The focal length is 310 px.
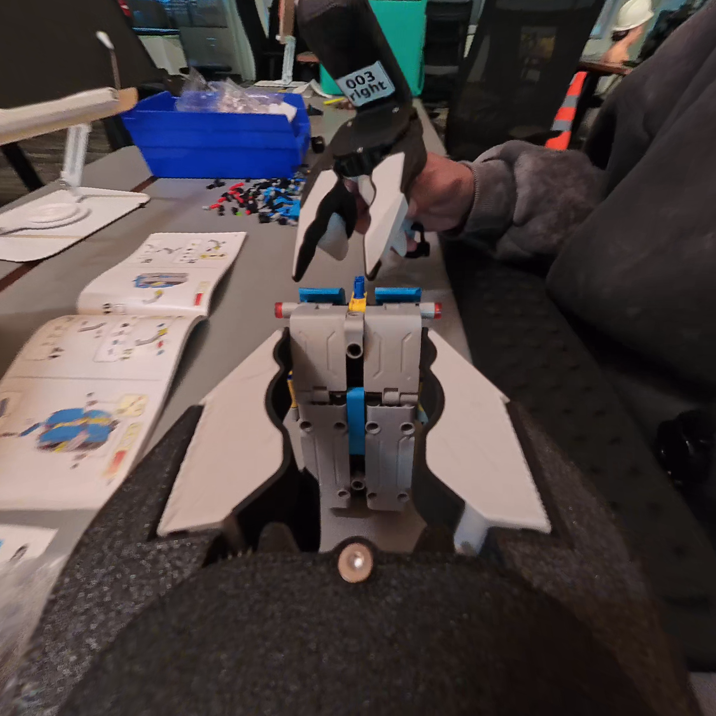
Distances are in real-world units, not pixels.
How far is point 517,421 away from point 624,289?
220 millimetres

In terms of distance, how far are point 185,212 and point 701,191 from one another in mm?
583

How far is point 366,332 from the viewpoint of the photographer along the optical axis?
0.430 ft

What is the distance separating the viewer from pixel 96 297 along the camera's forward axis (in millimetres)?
319

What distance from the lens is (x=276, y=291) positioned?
35.5 centimetres

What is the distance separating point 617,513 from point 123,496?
0.766 feet

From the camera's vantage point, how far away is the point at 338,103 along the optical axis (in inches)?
44.19

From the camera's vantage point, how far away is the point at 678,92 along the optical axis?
0.238 meters

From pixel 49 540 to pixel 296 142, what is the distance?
61.0 cm

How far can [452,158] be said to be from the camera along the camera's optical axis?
1.343 m

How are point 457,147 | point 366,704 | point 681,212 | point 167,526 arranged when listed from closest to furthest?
1. point 366,704
2. point 167,526
3. point 681,212
4. point 457,147

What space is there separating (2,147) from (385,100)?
259.7cm

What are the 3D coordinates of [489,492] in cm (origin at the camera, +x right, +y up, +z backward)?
(2.8, -2.9, -6.6)

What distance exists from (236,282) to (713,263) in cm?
39.4

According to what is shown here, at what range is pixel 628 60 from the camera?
2931 millimetres

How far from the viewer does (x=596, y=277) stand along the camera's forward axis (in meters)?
0.252

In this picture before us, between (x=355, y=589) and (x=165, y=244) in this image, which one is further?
(x=165, y=244)

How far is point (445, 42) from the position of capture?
265.8cm

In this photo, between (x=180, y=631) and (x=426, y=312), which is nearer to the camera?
(x=180, y=631)

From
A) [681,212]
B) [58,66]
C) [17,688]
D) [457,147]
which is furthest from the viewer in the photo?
[457,147]

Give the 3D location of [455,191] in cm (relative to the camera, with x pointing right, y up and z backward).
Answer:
(9.8, 16.8, -31.6)

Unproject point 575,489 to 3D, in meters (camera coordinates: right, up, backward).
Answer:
(0.047, -0.028, -0.067)

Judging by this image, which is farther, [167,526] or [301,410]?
[301,410]
